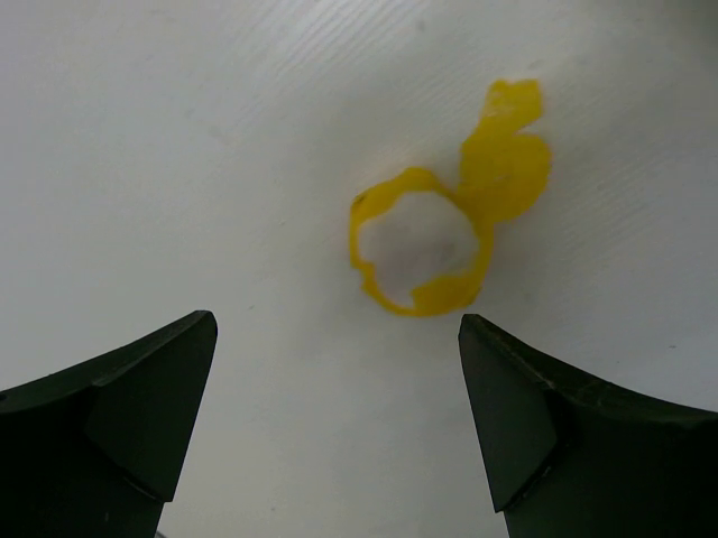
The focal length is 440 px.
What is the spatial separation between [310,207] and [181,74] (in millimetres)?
97

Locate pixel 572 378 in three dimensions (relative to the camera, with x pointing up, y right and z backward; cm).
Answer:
(-2.1, 4.5, -8.9)

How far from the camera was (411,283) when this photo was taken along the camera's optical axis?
0.259 meters

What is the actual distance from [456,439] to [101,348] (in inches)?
11.05

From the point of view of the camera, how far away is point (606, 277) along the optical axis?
0.766 feet

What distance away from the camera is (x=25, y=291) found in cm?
33.6

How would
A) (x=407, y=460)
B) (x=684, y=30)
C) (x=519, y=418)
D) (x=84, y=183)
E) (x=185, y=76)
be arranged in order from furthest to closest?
(x=407, y=460), (x=84, y=183), (x=185, y=76), (x=684, y=30), (x=519, y=418)

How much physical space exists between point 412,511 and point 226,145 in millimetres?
313

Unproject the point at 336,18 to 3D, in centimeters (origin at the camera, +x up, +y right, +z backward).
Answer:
(11.9, -0.7, -20.4)

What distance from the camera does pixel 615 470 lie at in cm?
6.0

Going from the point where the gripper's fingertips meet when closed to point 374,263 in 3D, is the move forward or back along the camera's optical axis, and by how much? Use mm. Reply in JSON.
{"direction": "forward", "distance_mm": 109}

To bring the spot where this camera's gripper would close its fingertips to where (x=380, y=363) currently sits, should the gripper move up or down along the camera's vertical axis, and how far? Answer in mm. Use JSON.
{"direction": "down", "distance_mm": 43}

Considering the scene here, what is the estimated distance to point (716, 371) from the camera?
0.245 m

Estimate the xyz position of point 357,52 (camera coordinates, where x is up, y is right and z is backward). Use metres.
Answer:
(0.105, 0.003, -0.208)

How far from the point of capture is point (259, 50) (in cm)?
21.8

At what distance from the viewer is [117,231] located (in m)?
0.289

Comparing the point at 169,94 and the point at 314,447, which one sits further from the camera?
the point at 314,447

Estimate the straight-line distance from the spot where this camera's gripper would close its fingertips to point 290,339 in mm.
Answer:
157

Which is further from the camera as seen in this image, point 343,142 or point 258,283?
point 258,283

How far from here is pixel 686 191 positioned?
8.12 inches

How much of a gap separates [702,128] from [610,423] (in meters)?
0.198

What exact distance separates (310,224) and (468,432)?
0.180 meters

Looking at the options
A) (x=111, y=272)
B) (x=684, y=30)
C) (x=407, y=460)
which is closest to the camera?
(x=684, y=30)

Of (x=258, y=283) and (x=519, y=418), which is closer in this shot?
(x=519, y=418)

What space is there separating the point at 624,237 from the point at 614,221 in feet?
0.034

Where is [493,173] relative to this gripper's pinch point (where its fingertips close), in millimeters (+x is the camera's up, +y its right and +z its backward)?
(67, 77, -72)

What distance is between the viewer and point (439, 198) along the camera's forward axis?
0.233 meters
